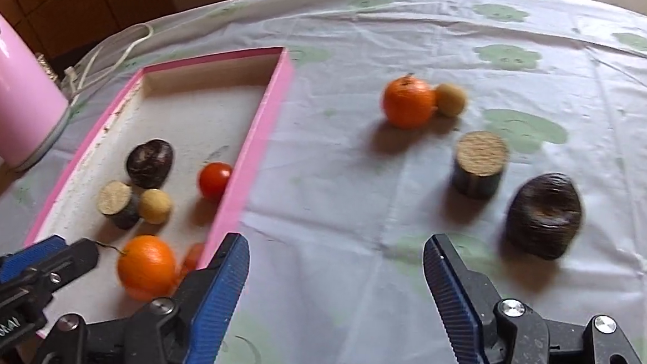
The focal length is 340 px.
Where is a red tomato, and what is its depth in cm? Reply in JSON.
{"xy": [213, 181], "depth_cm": 21.1}
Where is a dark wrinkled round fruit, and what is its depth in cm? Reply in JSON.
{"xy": [546, 213], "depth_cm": 15.4}
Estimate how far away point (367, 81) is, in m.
0.296
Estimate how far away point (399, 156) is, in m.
0.232
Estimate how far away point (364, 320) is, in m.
0.158
